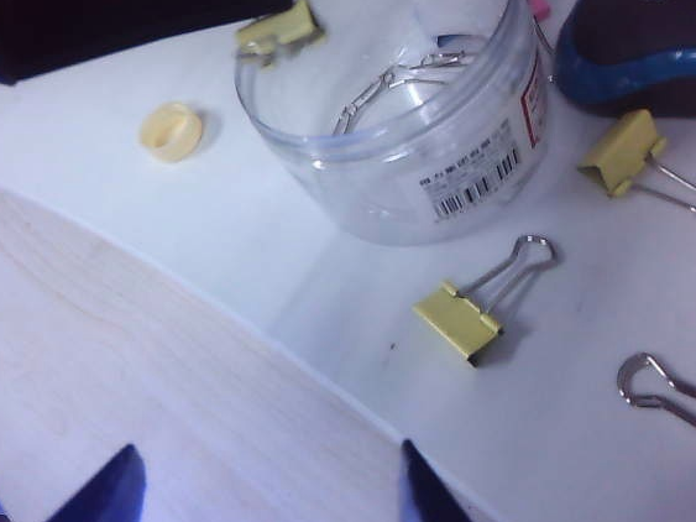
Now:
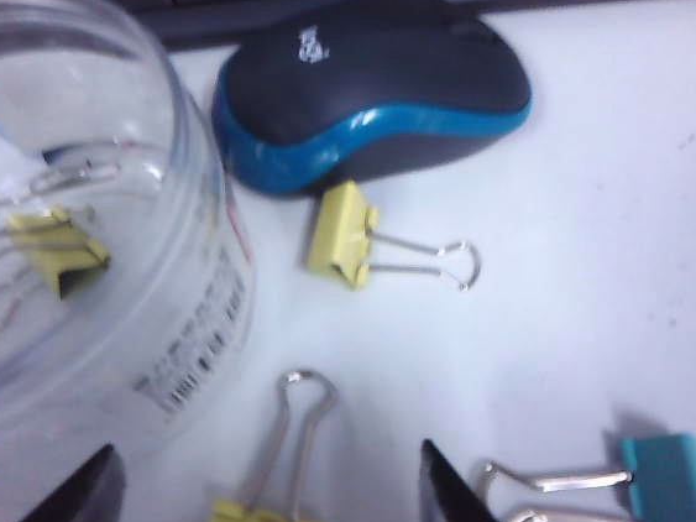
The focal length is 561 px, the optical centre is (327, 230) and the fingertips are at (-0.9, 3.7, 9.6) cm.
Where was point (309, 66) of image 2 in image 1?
[648, 1]
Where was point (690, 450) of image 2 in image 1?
out of view
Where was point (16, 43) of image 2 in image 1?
out of view
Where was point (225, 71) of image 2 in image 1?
out of view
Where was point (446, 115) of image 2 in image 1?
out of view
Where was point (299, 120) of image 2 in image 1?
[620, 47]
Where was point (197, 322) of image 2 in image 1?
[470, 161]
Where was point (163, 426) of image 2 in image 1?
[433, 222]
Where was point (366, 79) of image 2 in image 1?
[692, 24]
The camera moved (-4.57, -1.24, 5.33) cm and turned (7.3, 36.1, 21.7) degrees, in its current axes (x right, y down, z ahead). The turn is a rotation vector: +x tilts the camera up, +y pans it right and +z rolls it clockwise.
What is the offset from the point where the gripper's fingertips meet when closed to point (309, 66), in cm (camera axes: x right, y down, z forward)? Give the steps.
Match in image 1: (648, 1)
Lens distortion: small
Corrected for the turn = (648, 1) rotated by (-7.3, -36.1, -21.7) degrees = (189, 72)
Shift in x = 189 - 309 = -120 px
Pixels from centre = 189 - 327 = -138 px
Depth = (focal length * move right - pixels from centre * move ahead) / shift = (561 * (-4.57) - (-138) * 5.33) / (-120) = (-2563.77 - (-735.54)) / (-120) = -1828.23 / (-120) = 15.2 cm
Right of the camera = (x - centre x) * depth / focal length = (309 - 327) * 15.2 / 561 = -0.5 cm
Down from the camera = (y - centre y) * depth / focal length = (66 - 230) * 15.2 / 561 = -4.4 cm
From the fingertips = (right, down, depth) - fingertips = (-0.5, -4.4, 15.2) - (-0.9, 3.7, 9.6) = (0.4, -8.1, 5.6) cm
Would closing now pinch that exact spot? no
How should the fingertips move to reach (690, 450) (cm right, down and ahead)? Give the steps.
Match in image 1: out of view, so can't triangulate
Depth by eye ≈ 11.8 cm
Right of the camera = (x - centre x) * depth / focal length = (690 - 327) * 11.8 / 561 = 7.6 cm
Down from the camera = (y - centre y) * depth / focal length = (450 - 230) * 11.8 / 561 = 4.6 cm
From the fingertips = (right, down, depth) - fingertips = (7.6, 4.6, 11.8) - (-0.9, 3.7, 9.6) = (8.5, 0.9, 2.2) cm
Would closing now pinch that exact spot? no
